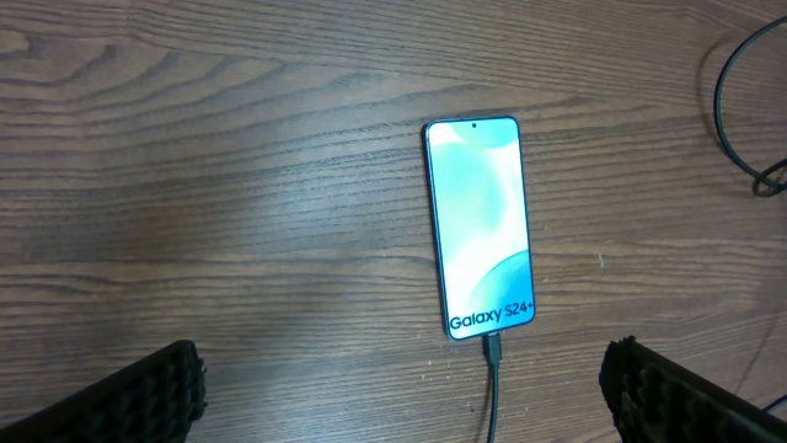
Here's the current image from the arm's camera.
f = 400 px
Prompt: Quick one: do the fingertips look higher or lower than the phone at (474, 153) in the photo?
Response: The fingertips are lower in the photo.

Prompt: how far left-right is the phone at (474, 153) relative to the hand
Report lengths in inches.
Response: About 2.2 in to the right.

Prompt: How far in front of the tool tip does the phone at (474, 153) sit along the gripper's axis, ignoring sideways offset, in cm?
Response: Around 20.4 cm to go.

